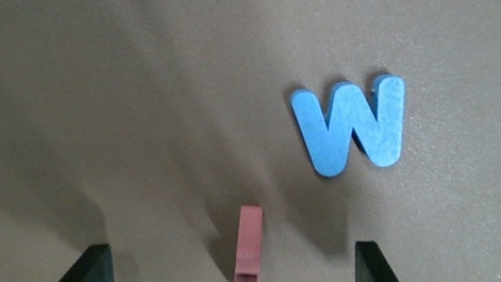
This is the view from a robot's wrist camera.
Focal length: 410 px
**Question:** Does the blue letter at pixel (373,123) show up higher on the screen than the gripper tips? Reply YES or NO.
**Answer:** YES

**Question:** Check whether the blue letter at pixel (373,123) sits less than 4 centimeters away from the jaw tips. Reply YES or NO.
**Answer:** NO

